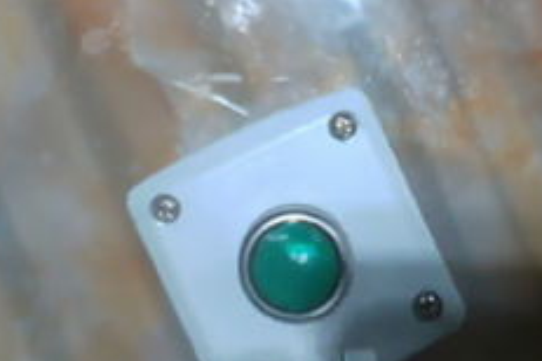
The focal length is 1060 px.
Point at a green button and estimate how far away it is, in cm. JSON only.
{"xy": [294, 263], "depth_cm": 26.9}
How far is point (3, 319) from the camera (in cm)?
35.3
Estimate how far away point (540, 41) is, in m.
0.35
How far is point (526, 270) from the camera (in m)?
0.35
